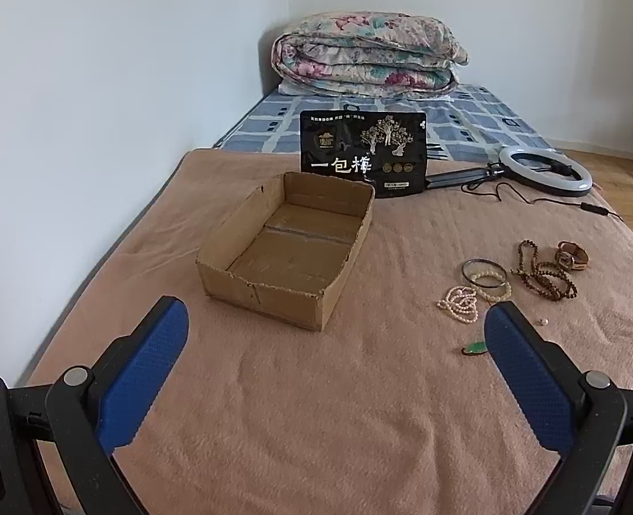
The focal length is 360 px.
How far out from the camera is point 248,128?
3.164 feet

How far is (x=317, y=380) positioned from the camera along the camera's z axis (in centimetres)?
35.5

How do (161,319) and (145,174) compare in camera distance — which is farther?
(145,174)

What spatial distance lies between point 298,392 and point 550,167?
808 mm

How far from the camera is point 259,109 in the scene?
3.659 ft

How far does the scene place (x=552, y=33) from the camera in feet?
4.176

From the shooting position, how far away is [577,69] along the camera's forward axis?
4.457ft

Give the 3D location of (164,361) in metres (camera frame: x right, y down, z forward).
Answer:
(-0.046, 0.033, 0.100)

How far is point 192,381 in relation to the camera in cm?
34.9

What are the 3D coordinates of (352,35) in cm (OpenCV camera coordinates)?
(12.2, -76.6, 106.4)

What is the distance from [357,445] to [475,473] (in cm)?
11.4

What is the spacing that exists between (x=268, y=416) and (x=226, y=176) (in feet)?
1.669

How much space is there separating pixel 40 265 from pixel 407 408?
472mm

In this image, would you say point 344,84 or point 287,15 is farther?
point 287,15

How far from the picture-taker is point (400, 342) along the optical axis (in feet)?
1.271

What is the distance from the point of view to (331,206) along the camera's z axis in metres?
0.585

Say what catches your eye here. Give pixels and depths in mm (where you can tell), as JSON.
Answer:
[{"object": "pink blanket", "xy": [333, 414], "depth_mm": 325}, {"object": "green pendant", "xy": [475, 348], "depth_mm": 370}, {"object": "folded quilt", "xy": [367, 51], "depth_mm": 1127}, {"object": "pearl string", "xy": [460, 302]}, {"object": "black pouch", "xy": [364, 156], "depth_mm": 613}, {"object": "open cardboard box", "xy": [286, 249], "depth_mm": 513}]

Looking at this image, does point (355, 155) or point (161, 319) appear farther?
point (355, 155)
